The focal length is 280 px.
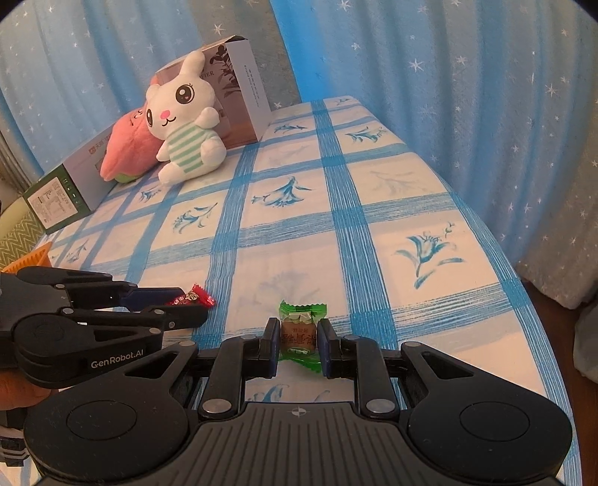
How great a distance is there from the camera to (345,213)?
25.3 centimetres

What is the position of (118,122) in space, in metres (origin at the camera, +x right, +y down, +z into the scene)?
(-0.368, -0.278, 0.434)

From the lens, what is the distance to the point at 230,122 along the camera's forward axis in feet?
1.311

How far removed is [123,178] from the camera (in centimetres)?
45.5

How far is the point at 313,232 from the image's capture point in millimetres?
246

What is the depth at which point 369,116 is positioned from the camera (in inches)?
15.70

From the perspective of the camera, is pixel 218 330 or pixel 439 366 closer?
pixel 439 366

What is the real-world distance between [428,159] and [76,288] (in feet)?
2.257

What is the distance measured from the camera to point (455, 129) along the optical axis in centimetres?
49.7

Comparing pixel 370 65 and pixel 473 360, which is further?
pixel 370 65

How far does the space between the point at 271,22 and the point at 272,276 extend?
54.7 centimetres

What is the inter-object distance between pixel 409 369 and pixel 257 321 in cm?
13.7

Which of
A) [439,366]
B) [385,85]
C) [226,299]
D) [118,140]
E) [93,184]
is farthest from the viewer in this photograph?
[385,85]

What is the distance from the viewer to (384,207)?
0.807ft

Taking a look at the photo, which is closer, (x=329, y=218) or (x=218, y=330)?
(x=218, y=330)

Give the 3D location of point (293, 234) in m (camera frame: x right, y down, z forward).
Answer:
(-0.004, -0.022, 0.250)

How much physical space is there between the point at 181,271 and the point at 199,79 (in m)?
0.274

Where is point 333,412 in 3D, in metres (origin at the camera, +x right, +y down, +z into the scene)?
(0.008, 0.034, 0.055)

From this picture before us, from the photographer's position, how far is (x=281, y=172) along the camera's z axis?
1.091ft

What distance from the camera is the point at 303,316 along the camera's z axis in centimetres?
14.5

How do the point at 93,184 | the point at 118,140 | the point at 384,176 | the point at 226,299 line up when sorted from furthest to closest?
the point at 93,184, the point at 118,140, the point at 384,176, the point at 226,299

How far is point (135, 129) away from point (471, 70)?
25.98 inches

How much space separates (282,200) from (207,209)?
9.4 cm
